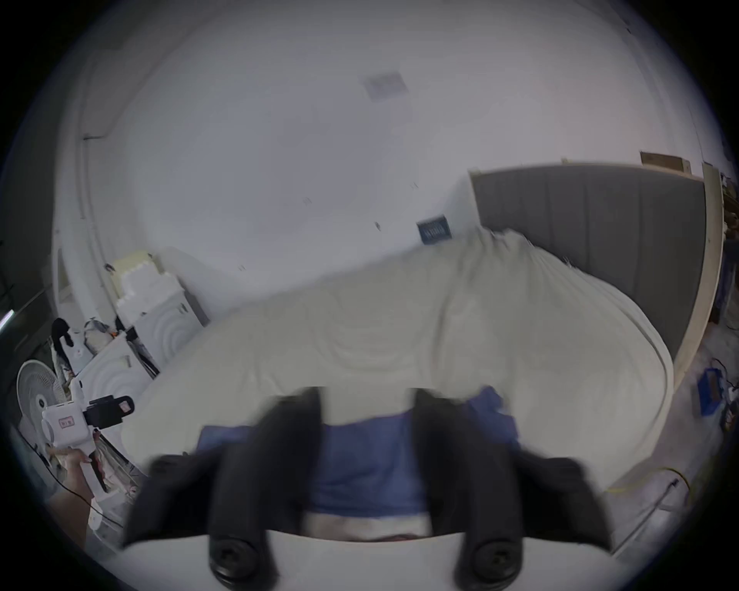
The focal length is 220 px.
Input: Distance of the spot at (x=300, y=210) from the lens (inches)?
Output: 47.1 inches
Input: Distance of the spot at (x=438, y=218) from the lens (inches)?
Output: 46.8 inches
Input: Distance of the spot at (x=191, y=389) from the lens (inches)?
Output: 23.8 inches
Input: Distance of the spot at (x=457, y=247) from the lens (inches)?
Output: 36.2 inches
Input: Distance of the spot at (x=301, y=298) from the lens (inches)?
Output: 42.4 inches
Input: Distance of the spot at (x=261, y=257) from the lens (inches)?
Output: 52.2 inches
